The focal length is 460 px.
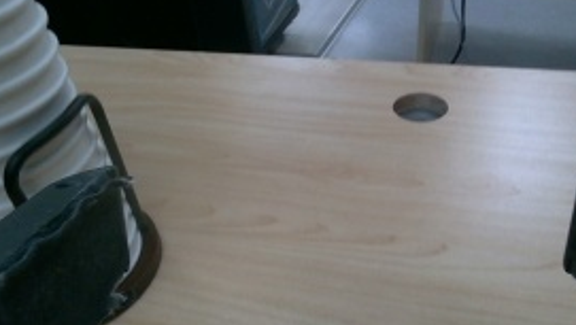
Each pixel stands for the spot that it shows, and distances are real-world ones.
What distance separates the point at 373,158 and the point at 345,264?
0.110 meters

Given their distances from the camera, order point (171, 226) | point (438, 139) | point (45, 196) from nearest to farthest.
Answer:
point (45, 196)
point (171, 226)
point (438, 139)

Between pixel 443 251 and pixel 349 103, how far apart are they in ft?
0.638

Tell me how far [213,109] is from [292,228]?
18.9 centimetres

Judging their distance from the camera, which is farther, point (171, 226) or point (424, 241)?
point (171, 226)

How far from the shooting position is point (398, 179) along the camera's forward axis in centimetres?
35.1

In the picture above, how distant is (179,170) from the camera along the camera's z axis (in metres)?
0.392

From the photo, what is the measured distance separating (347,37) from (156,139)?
5.853ft

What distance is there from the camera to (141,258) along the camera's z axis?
11.97 inches

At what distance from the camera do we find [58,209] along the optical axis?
0.075 metres

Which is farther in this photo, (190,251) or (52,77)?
(190,251)

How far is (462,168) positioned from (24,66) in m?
0.292

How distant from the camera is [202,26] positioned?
1.614 metres

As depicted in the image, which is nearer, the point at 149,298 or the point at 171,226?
the point at 149,298

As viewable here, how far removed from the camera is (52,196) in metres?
0.079

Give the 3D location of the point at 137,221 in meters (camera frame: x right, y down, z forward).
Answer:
(-0.102, 0.040, 0.318)

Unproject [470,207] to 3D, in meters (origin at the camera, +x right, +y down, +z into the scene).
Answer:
(0.128, 0.031, 0.318)

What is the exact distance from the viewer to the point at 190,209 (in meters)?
0.353

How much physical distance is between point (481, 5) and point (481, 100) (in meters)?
2.064

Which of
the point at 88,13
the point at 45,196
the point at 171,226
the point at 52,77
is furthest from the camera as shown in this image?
the point at 88,13

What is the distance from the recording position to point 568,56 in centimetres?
173.2

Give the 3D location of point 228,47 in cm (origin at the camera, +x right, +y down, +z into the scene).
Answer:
(-21.4, -41.9, 168.9)

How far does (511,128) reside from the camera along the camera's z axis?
38.1 cm
